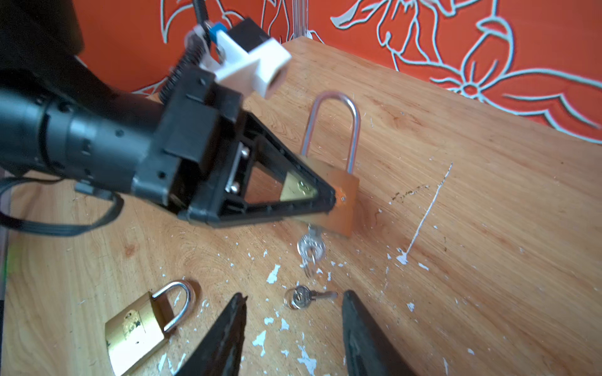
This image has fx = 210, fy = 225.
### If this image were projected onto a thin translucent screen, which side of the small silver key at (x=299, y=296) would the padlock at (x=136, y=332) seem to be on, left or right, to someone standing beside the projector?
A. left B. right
A

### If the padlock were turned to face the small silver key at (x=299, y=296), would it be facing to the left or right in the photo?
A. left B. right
B

